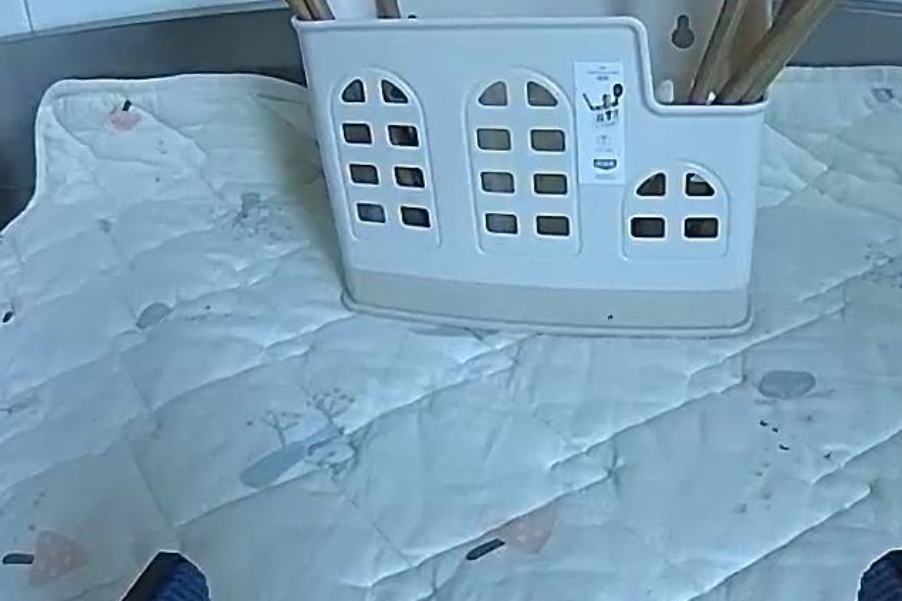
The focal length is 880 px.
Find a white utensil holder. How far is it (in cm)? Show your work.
Position in the image: (510, 175)
Edge pixels: (321, 152), (759, 157)
Apparent size = sqrt((759 - 321)**2 + (157 - 152)**2) = 438 px
Real size ~ 18.7 cm
Depth = focal length * real size / apparent size = 880 * 18.7 / 438 = 37.6 cm
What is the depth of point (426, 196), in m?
0.37
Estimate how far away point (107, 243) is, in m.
0.50
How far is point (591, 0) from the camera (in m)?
0.37
